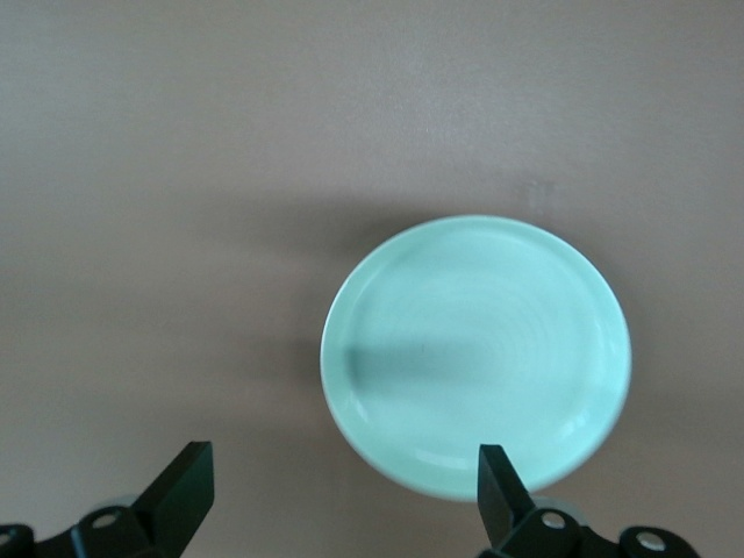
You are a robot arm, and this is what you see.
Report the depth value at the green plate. Somewhere near 11.1 inches.
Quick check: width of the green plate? Something like 7.3 inches.
